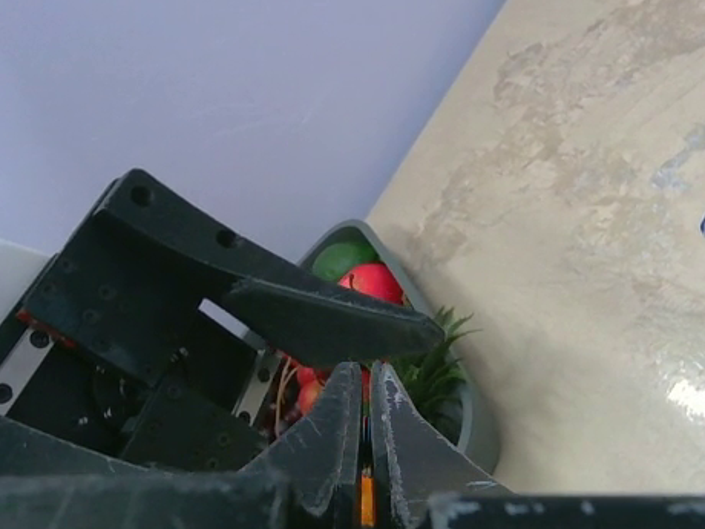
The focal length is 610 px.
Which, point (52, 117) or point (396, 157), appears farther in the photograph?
point (396, 157)

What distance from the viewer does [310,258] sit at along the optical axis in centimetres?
67.2

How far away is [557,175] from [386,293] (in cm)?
18.5

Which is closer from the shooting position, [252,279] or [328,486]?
[328,486]

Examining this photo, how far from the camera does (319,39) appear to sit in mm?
689

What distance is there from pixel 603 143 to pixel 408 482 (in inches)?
19.84

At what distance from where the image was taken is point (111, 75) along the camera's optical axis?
0.61 metres

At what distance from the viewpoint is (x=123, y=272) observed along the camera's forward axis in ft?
0.68

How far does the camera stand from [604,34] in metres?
0.58

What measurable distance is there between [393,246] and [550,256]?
215 mm

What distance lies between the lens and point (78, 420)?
193mm

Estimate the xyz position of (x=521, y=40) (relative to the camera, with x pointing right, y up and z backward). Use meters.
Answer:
(0.189, 0.248, -0.678)

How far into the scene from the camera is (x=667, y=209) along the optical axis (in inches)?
17.22

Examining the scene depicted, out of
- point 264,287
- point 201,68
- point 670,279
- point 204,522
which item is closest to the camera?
point 204,522

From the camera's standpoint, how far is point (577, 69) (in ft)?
1.92

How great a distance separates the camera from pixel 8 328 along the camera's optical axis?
0.19m

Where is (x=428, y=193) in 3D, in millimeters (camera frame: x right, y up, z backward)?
(85, 78, -674)

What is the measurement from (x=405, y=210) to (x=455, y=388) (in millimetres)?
308

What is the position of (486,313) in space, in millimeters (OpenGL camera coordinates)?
(117, -43, -523)

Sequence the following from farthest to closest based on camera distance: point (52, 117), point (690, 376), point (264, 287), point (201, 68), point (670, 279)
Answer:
point (201, 68), point (52, 117), point (670, 279), point (690, 376), point (264, 287)

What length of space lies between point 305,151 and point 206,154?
4.57 inches

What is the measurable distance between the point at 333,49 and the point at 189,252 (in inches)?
21.72

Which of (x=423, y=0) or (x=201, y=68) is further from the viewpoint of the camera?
(x=423, y=0)
